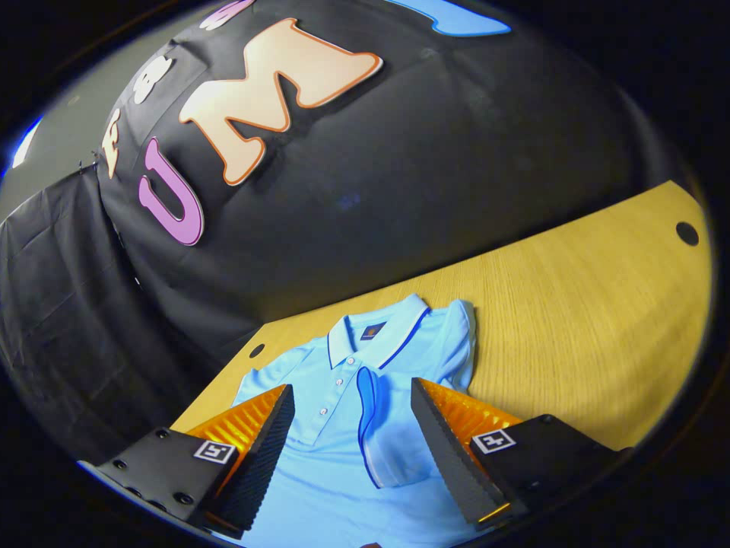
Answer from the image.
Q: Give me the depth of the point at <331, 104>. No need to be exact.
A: About 268 mm.
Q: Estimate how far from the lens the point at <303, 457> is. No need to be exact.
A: About 172 mm.
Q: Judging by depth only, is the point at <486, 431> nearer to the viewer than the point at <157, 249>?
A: Yes.
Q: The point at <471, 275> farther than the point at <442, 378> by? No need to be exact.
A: About 148 mm.
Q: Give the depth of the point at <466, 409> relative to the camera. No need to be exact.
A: About 96 mm.
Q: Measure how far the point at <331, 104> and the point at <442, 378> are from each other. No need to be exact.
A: About 396 mm.
